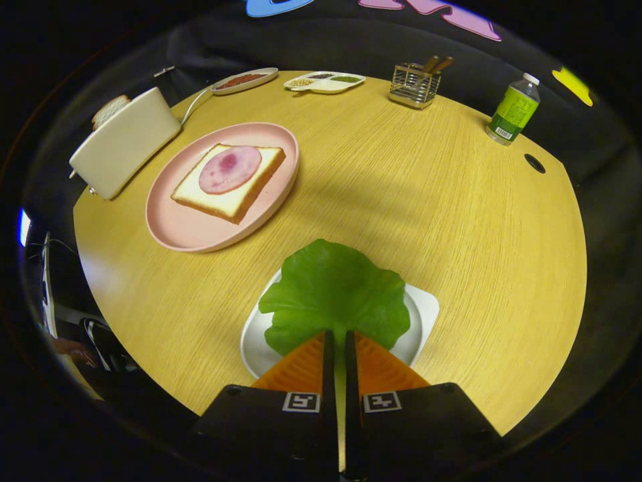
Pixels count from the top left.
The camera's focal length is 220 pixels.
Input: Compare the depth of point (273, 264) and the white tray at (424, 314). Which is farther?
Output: Point (273, 264).
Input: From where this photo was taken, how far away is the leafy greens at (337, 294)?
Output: 15.5 cm.
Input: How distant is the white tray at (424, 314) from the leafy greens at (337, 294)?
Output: 7.7 cm.
